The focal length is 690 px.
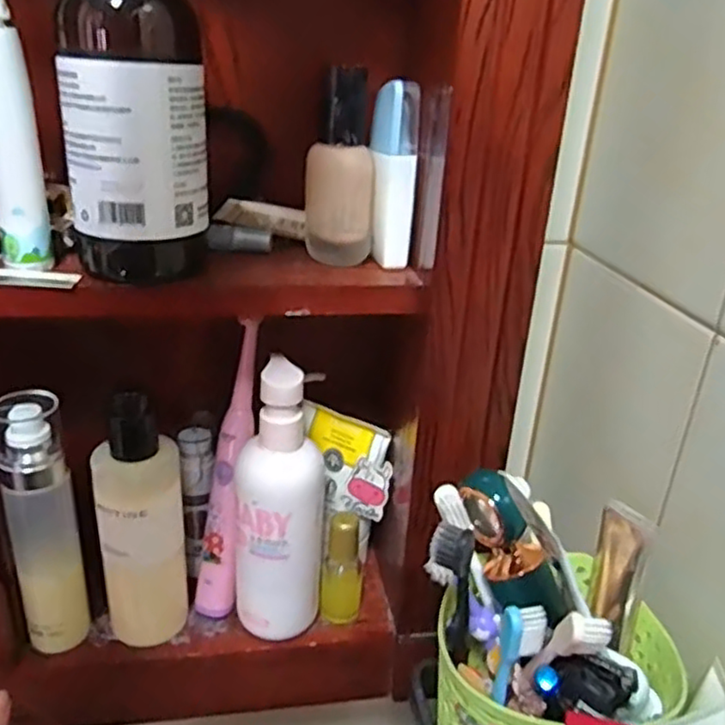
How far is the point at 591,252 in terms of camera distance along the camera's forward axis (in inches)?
19.28

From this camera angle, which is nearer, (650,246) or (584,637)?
(584,637)

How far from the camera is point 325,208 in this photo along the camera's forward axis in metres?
0.396

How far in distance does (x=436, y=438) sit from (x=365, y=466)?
3.38 inches

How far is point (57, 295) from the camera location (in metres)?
0.359

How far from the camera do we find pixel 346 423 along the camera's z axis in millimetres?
495

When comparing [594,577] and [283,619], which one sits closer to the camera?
[594,577]

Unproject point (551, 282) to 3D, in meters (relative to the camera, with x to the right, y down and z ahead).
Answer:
(0.144, -0.061, 0.525)

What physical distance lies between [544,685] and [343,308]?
0.212m

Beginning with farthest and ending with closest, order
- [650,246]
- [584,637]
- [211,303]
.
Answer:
1. [650,246]
2. [211,303]
3. [584,637]

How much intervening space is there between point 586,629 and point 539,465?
0.308 metres

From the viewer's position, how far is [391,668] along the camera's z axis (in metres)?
0.484

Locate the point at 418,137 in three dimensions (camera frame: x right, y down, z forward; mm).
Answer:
(32, -126, 386)

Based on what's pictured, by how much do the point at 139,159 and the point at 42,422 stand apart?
0.546ft

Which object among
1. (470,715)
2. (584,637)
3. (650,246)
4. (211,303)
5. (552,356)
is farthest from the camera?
(552,356)

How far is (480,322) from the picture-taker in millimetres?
383

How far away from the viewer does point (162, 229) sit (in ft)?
1.154

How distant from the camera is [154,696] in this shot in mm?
468

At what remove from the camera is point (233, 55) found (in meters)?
0.406

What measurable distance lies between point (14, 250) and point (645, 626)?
39.5 cm

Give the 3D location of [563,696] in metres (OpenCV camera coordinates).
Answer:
(0.090, 0.149, 0.307)

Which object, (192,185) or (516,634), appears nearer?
(516,634)

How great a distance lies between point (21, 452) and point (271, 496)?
0.474 feet
